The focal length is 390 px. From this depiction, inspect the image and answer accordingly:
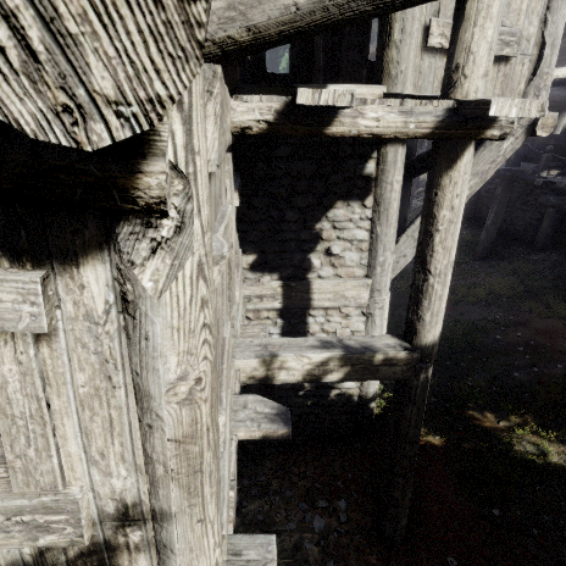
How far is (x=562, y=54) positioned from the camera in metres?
14.6

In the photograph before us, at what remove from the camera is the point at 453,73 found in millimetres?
3819

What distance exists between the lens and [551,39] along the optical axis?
5.78 meters

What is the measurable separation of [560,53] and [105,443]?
19.0 metres

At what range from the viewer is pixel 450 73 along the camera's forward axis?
3839mm

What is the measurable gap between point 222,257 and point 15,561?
7.03 feet

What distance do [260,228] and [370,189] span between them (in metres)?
1.84

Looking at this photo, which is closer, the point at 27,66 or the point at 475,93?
the point at 27,66

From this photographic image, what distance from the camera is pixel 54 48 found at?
2.51 ft

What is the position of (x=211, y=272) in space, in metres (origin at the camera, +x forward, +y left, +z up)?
(1.78, 0.33, 0.04)

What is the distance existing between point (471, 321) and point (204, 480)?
32.1 feet

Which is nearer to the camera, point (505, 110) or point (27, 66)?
point (27, 66)

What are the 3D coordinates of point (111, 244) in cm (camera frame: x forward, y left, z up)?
(158, 70, 15)

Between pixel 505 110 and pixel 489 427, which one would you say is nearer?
pixel 505 110

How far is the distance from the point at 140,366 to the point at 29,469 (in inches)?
33.5

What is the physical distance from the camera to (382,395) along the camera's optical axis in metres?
8.81

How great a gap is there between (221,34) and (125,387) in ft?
9.68

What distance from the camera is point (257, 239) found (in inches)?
251

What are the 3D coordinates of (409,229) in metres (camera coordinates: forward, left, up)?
(6.80, -2.15, 0.89)

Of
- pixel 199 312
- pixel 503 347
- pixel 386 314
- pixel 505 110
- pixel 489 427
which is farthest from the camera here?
pixel 503 347

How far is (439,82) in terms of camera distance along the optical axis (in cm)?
592

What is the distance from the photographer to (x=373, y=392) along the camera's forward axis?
768 cm

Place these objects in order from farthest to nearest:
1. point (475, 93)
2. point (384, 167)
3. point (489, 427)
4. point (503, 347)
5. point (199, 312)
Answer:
1. point (503, 347)
2. point (489, 427)
3. point (384, 167)
4. point (475, 93)
5. point (199, 312)
